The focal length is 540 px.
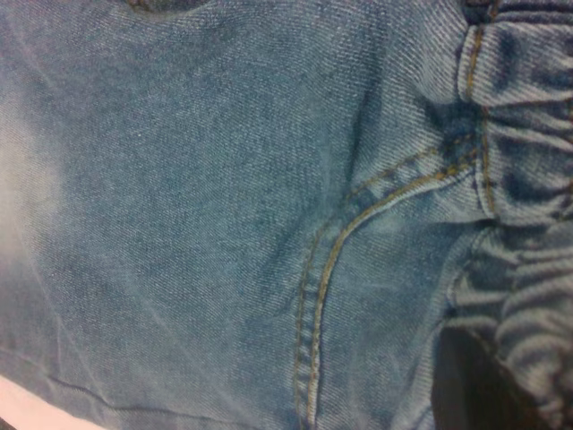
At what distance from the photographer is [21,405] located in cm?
30.3
